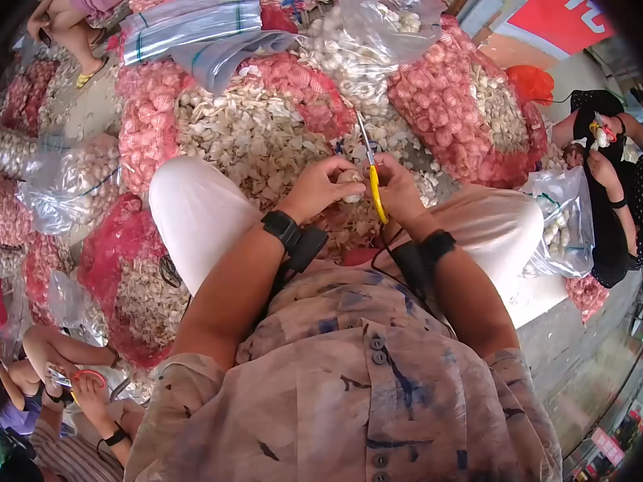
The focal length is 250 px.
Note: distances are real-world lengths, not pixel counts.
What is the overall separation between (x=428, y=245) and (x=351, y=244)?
31.5 cm

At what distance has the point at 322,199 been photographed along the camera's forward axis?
1.215ft

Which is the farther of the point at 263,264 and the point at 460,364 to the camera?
the point at 263,264

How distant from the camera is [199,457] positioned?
0.102 meters

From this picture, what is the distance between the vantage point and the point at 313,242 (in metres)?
0.360

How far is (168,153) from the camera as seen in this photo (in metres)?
0.522

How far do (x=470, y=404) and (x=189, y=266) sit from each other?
388 millimetres

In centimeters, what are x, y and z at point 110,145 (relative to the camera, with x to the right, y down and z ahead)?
(-71.3, -34.6, 57.1)

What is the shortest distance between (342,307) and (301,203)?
0.167 m

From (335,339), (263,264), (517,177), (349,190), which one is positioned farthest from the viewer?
(517,177)

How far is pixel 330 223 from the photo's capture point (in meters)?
0.645

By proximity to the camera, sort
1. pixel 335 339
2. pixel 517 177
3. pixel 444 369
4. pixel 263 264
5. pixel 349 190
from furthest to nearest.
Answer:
1. pixel 517 177
2. pixel 349 190
3. pixel 263 264
4. pixel 335 339
5. pixel 444 369

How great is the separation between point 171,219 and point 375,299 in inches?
12.22

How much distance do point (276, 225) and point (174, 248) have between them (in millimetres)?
165

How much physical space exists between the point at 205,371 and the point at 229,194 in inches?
10.55

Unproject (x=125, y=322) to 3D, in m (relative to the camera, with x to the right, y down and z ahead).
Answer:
(-0.807, 0.321, 0.741)

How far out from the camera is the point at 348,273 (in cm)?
34.6

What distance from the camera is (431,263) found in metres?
0.334

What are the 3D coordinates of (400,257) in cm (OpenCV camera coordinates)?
(11.8, 2.4, 35.9)

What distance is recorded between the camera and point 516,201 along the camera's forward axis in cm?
33.0

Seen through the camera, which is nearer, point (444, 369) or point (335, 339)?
point (444, 369)

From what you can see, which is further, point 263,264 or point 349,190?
point 349,190

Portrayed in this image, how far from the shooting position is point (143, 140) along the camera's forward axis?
1.601 ft
